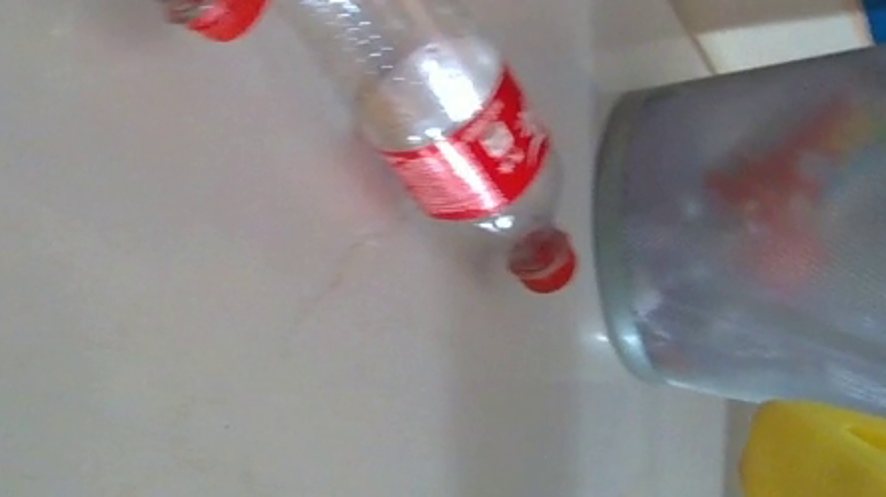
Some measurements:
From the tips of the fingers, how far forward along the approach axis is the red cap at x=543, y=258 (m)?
0.238 metres
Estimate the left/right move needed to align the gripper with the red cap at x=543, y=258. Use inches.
Right by 3.7 inches
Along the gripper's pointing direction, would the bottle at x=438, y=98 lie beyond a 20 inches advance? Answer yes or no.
No
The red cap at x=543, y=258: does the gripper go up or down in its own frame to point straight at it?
Down
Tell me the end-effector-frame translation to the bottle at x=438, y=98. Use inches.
Right by 1.3 inches, down by 1.3 inches, forward by 7.7 inches
